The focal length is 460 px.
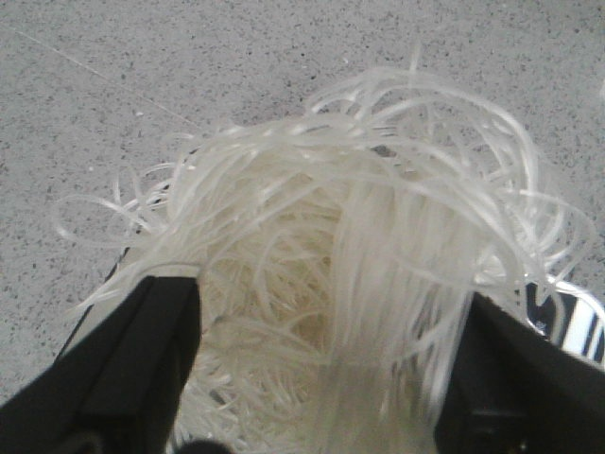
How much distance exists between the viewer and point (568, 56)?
0.257m

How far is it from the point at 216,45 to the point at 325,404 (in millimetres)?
238

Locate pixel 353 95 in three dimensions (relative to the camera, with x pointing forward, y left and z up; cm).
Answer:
(26.0, -2.8, 6.2)

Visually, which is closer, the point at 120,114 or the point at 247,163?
the point at 247,163

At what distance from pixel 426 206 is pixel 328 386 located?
0.156 ft

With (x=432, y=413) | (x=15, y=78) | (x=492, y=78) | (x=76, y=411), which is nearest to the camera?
(x=76, y=411)

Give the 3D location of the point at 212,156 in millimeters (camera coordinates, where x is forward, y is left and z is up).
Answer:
(131, 26, 14)

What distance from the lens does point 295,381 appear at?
0.350 feet

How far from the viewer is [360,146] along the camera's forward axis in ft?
0.422

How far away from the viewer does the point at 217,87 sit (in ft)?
0.895

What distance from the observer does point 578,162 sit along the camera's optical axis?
0.770 feet

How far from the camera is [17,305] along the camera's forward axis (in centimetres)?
23.5

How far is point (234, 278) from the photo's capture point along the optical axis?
0.391ft

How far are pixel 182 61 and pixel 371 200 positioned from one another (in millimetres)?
209

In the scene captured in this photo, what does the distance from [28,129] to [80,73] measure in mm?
45

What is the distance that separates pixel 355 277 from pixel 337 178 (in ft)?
0.096

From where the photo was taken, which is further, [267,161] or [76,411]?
[267,161]

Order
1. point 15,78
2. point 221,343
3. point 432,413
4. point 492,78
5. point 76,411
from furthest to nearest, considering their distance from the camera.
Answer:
point 15,78
point 492,78
point 221,343
point 432,413
point 76,411

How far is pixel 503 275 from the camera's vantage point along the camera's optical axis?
0.137 meters

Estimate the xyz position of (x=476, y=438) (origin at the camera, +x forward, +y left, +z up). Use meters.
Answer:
(0.076, -0.028, -0.038)

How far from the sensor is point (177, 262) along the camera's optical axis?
12.2cm

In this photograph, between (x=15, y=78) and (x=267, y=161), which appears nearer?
(x=267, y=161)

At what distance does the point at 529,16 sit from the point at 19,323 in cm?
32.1
